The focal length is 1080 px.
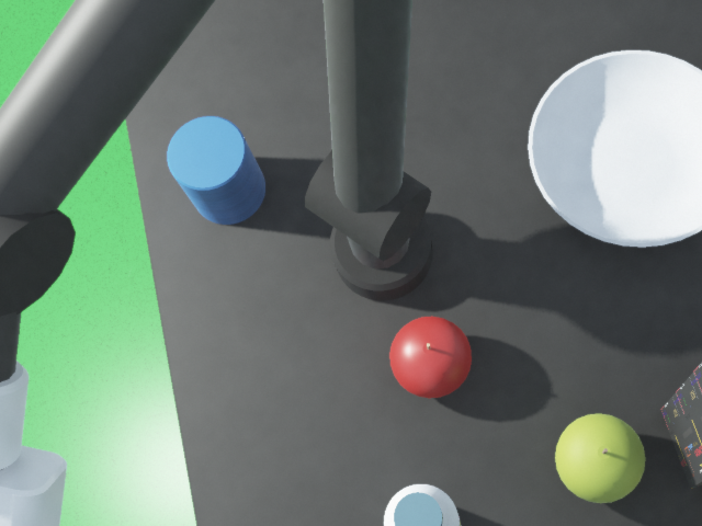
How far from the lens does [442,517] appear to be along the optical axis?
2.188ft

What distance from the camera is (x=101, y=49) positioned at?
441 mm

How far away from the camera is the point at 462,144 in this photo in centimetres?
87.7

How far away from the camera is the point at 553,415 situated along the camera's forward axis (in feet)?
2.624

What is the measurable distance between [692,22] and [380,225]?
0.365m

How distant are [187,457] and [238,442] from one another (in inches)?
1.61

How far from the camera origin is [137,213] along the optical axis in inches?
73.26

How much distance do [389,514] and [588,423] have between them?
0.521 feet

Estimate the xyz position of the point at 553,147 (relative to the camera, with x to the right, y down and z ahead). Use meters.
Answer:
(0.161, -0.092, 0.851)

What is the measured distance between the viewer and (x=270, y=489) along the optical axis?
0.808 m

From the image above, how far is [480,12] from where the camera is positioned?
91.2cm

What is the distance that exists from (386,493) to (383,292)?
150mm

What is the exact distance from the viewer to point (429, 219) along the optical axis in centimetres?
86.0

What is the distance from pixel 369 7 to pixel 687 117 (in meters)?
0.418

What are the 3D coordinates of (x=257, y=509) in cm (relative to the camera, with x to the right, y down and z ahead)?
(-7.0, 18.4, 80.5)

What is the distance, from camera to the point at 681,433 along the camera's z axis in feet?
2.451

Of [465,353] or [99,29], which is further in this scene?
[465,353]

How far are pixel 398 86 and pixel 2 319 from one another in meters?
0.242

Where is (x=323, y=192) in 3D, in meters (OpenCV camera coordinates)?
(-0.019, -0.047, 0.721)
